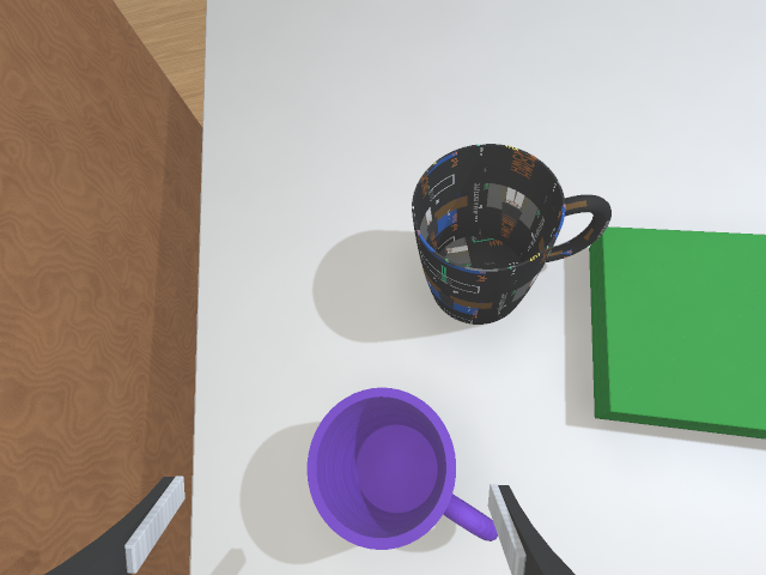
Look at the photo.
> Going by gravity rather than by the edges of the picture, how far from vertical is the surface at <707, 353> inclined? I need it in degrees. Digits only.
90
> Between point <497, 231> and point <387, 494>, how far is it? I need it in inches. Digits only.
7.6
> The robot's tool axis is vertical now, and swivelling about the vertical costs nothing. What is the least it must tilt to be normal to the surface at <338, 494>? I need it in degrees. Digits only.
86
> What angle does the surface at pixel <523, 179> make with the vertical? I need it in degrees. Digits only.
1
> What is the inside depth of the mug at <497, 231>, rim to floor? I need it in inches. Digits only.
3.7
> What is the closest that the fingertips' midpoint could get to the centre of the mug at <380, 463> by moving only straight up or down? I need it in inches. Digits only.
0.4
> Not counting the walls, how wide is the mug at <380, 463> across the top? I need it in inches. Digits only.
2.5
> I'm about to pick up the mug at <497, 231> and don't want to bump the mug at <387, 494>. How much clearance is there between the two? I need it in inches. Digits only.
2.6
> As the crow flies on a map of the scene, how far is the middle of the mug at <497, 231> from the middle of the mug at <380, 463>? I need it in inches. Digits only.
5.6
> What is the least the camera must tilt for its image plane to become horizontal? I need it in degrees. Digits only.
24
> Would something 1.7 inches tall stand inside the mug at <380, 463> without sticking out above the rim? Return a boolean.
true
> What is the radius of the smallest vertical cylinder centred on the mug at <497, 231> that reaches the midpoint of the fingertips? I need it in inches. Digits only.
5.9
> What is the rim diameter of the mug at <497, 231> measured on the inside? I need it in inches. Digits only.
3.0
